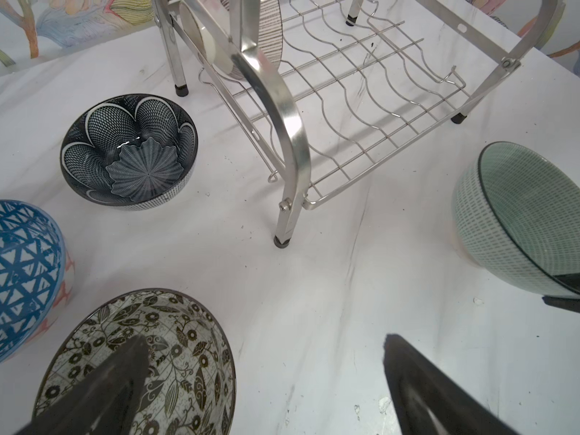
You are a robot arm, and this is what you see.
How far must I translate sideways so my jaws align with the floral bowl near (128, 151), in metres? 0.143 left
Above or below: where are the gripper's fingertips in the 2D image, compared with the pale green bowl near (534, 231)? below
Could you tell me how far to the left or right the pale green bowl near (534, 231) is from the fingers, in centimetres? 22.4 right
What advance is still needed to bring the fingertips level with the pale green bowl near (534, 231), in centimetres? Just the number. 10.8
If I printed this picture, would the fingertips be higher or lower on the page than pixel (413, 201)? lower
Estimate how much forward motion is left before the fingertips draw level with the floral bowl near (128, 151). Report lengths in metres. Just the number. 0.198
